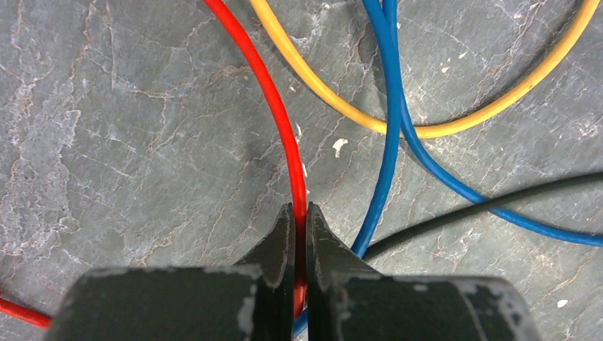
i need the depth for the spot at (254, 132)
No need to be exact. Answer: 16 cm
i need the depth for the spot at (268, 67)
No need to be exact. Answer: 15 cm
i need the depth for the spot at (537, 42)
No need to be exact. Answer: 15 cm
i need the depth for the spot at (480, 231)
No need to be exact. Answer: 19 cm
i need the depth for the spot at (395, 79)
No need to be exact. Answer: 14 cm
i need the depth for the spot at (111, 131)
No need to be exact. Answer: 15 cm
